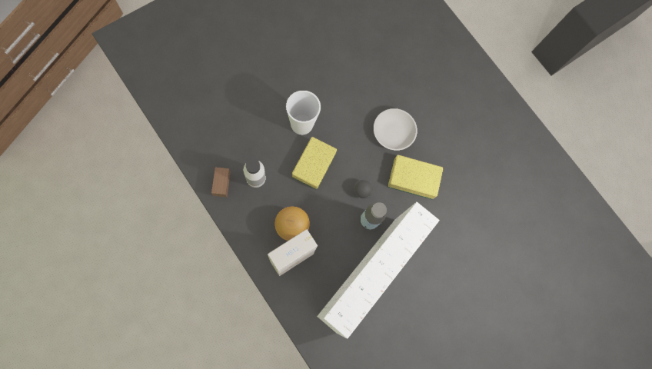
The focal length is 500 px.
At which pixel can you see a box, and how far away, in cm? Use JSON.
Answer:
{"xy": [377, 270], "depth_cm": 91.9}

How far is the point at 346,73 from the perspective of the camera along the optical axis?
4.032 feet

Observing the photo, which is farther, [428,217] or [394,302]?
[394,302]

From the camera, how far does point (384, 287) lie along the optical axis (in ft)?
2.992

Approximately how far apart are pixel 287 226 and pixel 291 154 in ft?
0.637

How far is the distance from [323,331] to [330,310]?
0.206 m

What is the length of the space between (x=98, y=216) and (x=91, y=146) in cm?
30.4

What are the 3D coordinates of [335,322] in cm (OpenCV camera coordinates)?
(1.7, 24.6, 89.1)

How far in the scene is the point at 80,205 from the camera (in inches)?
80.12

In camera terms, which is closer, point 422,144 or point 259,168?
point 259,168

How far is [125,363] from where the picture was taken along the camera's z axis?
1.906 meters

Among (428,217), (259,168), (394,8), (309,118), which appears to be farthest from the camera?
(394,8)

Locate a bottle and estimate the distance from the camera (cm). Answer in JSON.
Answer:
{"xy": [254, 173], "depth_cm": 105.3}

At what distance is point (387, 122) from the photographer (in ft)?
3.941

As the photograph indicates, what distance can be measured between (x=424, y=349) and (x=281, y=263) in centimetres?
38.9

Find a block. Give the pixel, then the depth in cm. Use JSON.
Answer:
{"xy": [221, 182], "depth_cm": 111.0}

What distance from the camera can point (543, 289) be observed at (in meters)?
1.137

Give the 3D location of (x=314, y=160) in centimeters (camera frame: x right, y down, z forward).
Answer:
(-2.5, -5.5, 113.6)

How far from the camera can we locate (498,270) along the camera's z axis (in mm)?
1140

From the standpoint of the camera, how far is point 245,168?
1064 mm

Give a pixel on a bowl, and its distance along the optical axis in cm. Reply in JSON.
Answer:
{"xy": [395, 129], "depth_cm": 119.9}
